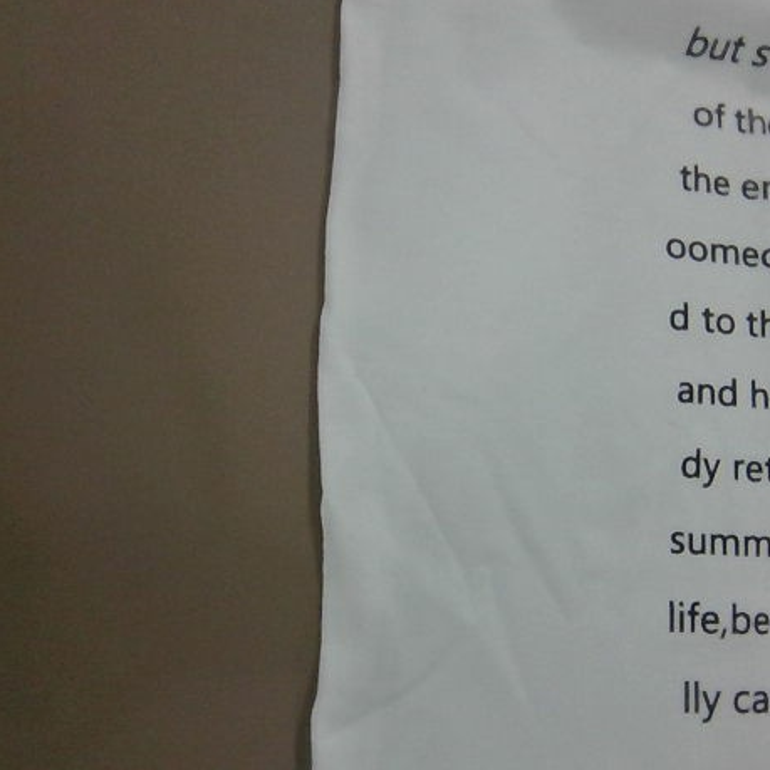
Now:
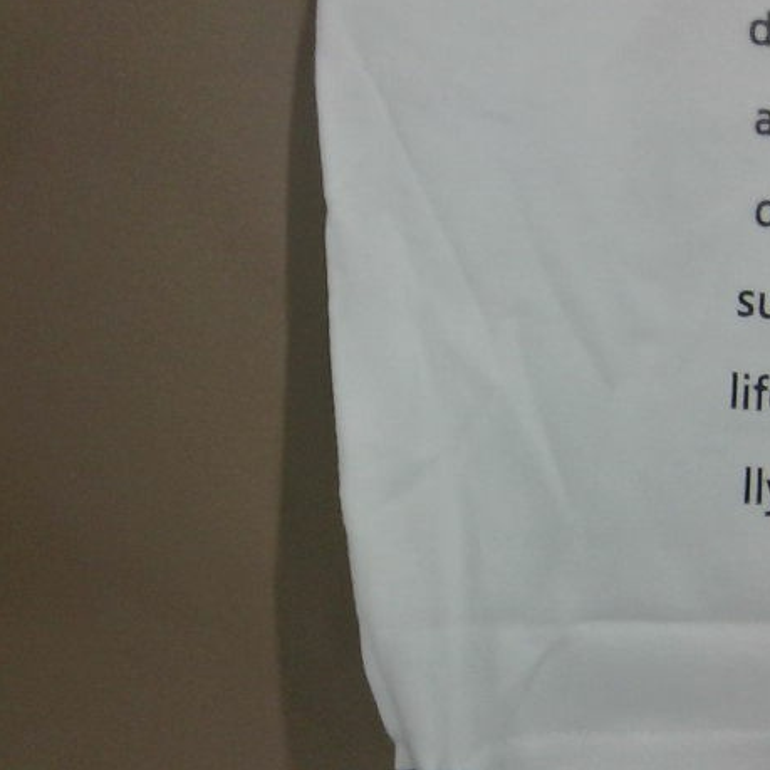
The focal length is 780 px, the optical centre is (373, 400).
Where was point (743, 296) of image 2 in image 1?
[675, 536]
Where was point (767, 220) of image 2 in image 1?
[691, 472]
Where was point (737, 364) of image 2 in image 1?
[672, 594]
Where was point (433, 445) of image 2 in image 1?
[426, 689]
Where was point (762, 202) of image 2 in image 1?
[686, 458]
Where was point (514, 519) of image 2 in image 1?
[495, 746]
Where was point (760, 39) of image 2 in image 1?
[678, 326]
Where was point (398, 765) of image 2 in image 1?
out of view
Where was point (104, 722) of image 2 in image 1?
out of view
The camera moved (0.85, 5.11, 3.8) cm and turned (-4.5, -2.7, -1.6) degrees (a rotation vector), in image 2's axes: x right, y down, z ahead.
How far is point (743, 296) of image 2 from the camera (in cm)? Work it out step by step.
Same point in image 1: (675, 536)
Lens distortion: small
Without the rotation = (675, 536) rotated by (4.5, 2.7, 1.6) degrees = (711, 485)
Shift in y = 485 − 296 = 189 px
Pixels from centre = 485 − 400 = 85 px
Depth = (focal length × move down − pixels from centre × move ahead) / shift = (780 × 5.11 − 85 × 3.8) / 189 = (3985.8 − 323) / 189 = 3662.8 / 189 = 19.4 cm
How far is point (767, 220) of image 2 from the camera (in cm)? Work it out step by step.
Same point in image 1: (691, 472)
Lens distortion: small
Without the rotation = (691, 472) rotated by (4.5, 2.7, 1.6) degrees = (732, 421)
Shift in y = 421 − 220 = 201 px
Pixels from centre = 421 − 400 = 21 px
Depth = (focal length × move down − pixels from centre × move ahead) / shift = (780 × 5.11 − 21 × 3.8) / 201 = (3985.8 − 79.8) / 201 = 3906 / 201 = 19.4 cm
